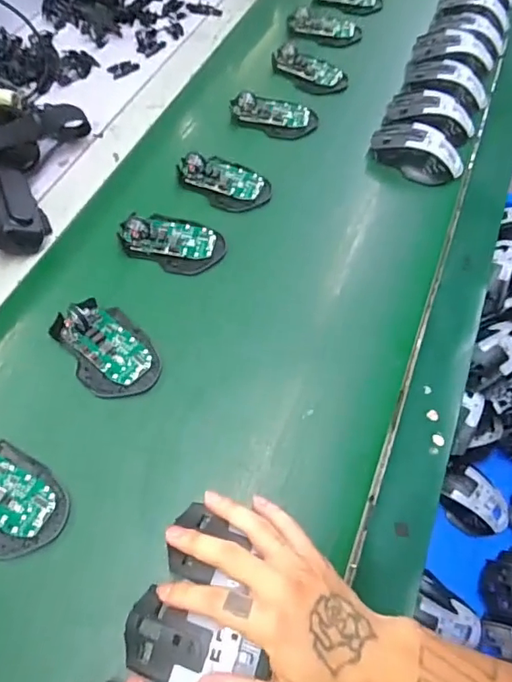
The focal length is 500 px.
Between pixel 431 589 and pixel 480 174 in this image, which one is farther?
pixel 480 174

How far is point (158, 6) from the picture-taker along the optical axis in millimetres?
802

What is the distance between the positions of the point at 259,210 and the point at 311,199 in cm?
7.0

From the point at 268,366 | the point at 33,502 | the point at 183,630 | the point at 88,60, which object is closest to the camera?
the point at 183,630

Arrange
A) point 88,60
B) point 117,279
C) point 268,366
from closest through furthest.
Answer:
point 117,279, point 268,366, point 88,60

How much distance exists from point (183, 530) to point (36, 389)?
0.22 metres

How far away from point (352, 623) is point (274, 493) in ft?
0.89

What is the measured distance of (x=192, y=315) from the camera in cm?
53.7

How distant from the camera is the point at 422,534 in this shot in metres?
0.41

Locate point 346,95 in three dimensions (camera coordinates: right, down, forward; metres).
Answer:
(0.125, -0.343, 0.712)

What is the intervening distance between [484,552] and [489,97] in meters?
0.62

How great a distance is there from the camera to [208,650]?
318mm

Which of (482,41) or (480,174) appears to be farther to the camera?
(482,41)

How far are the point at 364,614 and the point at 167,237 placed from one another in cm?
40.2

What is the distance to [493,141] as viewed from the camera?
669 mm

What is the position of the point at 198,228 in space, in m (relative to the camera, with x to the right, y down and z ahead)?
(-0.065, -0.126, 0.559)

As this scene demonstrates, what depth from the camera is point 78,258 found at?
0.53m

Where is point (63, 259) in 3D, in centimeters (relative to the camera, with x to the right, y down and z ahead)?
(-20.6, -8.7, 52.7)

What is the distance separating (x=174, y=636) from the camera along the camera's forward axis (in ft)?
1.06

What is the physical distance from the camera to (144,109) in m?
0.68

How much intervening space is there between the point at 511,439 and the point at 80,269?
578mm

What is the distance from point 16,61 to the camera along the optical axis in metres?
0.69

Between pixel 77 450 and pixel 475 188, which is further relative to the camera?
pixel 475 188
